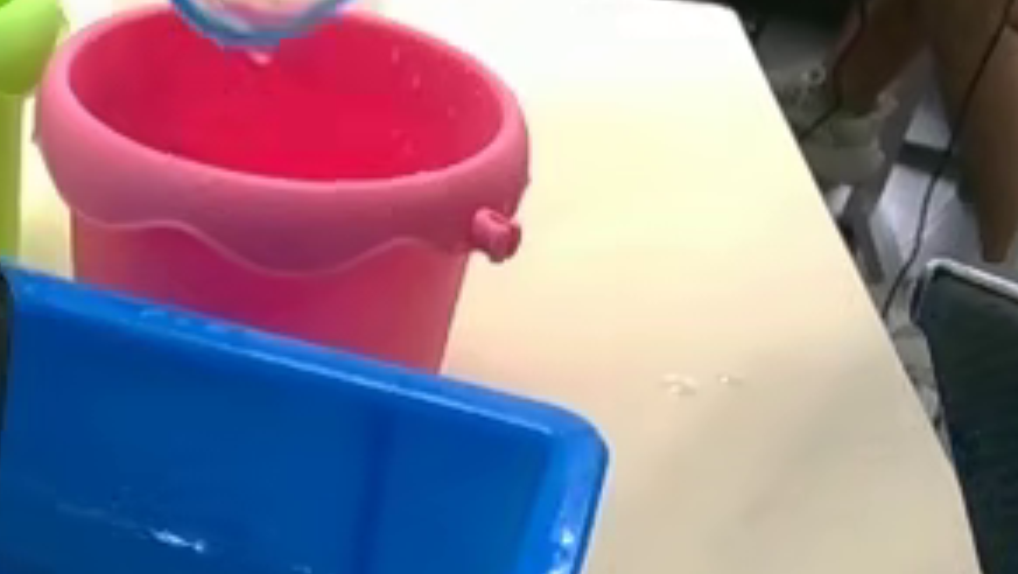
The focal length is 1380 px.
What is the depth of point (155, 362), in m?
0.250
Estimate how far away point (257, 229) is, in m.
0.276
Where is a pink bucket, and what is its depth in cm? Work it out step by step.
Location: (309, 190)
Opposite edges: (40, 103), (511, 221)
Apparent size = sqrt((511 - 40)^2 + (221 - 103)^2) = 486 px
Physical size: about 10.5 cm
Depth = focal length * physical size / apparent size = 1380 * 10.5 / 486 = 29.8 cm
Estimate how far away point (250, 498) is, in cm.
25.6
